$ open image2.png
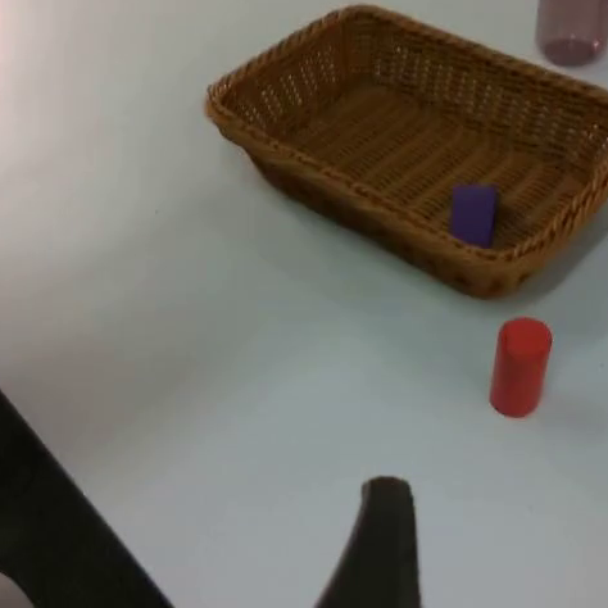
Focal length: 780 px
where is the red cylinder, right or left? right
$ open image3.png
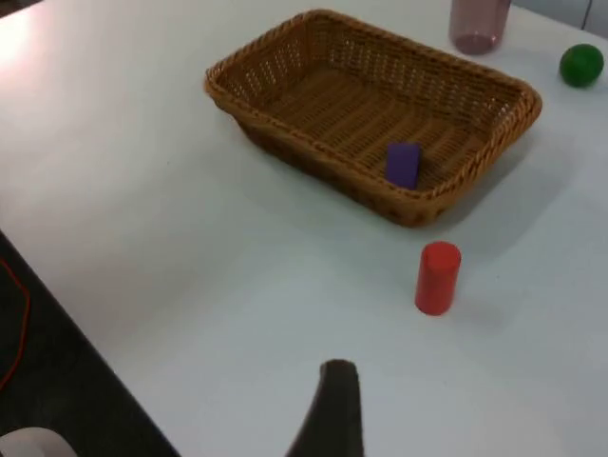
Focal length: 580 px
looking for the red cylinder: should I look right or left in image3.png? right
